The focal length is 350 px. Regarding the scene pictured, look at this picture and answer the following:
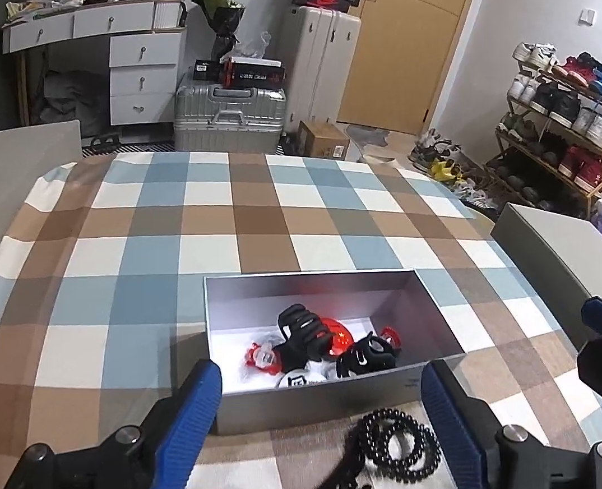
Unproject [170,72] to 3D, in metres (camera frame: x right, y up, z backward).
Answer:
(-0.613, 0.811, -1.390)

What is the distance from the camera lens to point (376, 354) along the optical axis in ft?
0.77

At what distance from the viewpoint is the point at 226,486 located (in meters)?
0.18

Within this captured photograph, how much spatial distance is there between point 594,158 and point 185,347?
1.57 m

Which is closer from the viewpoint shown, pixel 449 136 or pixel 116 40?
pixel 116 40

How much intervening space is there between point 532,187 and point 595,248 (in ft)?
3.42

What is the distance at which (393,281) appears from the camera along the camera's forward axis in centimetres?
29.4

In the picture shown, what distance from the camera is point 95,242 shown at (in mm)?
337

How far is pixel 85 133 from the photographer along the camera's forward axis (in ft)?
4.79

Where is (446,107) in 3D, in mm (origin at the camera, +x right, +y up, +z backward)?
(1047, 1032, -2251)

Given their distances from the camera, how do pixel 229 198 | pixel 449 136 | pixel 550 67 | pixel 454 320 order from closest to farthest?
1. pixel 454 320
2. pixel 229 198
3. pixel 550 67
4. pixel 449 136

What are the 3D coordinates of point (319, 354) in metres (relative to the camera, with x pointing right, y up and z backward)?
(0.013, -0.080, -0.243)

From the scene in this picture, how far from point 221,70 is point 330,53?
513 mm

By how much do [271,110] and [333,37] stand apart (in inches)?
19.04

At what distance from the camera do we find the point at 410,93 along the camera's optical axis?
2.20 m

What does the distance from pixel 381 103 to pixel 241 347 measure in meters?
2.30

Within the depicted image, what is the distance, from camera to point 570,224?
553mm

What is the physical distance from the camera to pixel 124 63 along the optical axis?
1.28 metres

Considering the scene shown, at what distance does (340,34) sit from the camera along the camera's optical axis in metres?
1.40

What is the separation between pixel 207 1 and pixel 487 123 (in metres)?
1.78

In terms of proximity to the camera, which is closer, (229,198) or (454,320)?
(454,320)

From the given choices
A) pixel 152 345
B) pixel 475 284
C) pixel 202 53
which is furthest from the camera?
pixel 202 53

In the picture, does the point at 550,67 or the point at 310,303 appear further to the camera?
the point at 550,67
